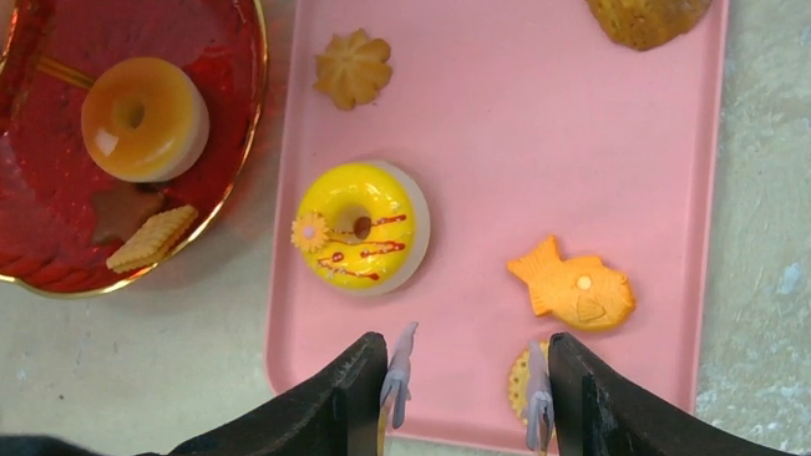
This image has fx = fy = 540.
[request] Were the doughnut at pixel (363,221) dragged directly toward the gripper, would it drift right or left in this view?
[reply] right
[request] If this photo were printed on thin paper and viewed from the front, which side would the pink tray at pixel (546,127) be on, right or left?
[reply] right
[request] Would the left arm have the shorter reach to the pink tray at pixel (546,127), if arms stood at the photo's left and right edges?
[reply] no
